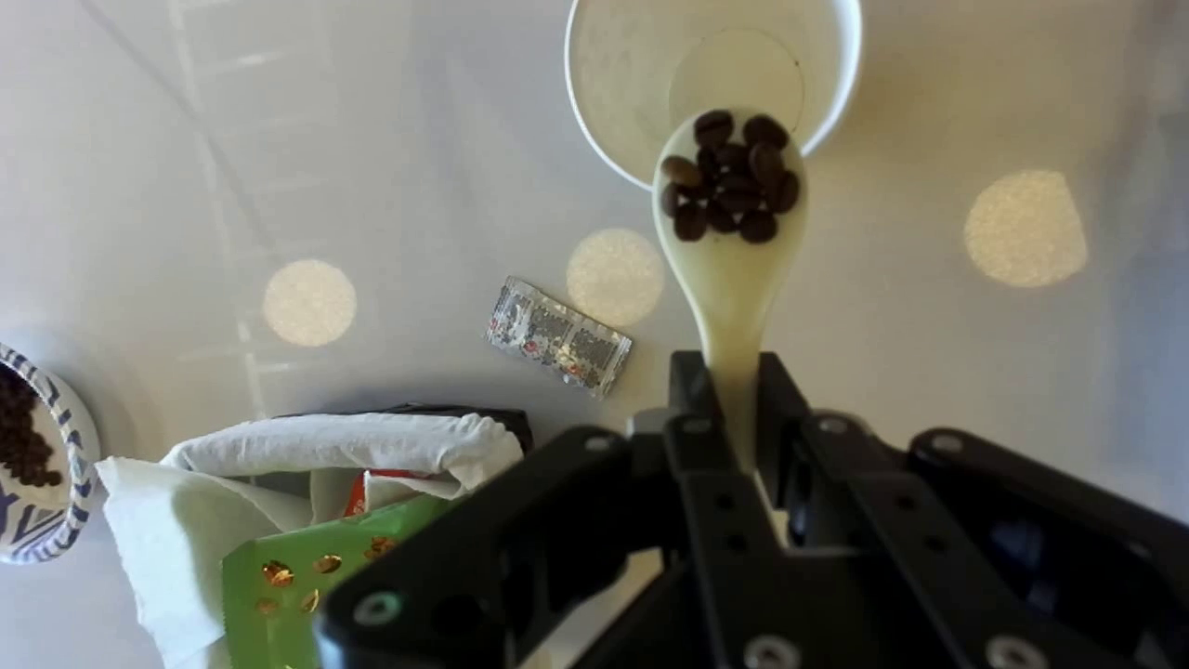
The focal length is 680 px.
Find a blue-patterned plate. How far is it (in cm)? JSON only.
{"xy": [79, 438], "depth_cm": 41.3}
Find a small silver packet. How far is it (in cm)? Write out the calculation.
Position in the image: (557, 334)
Edge pixels: (495, 305), (620, 372)
Apparent size = √((620 - 495)² + (372 - 305)²) = 142 px
True size ≈ 7.5 cm
Distance from the camera = focal length × true size / apparent size = 680 × 7.5 / 142 = 35.9 cm
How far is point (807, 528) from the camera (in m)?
0.127
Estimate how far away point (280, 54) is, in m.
0.366
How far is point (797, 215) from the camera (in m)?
0.156
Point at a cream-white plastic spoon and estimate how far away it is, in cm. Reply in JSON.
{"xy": [733, 296], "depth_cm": 15.6}
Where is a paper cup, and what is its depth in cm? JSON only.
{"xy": [614, 101], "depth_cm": 23.7}
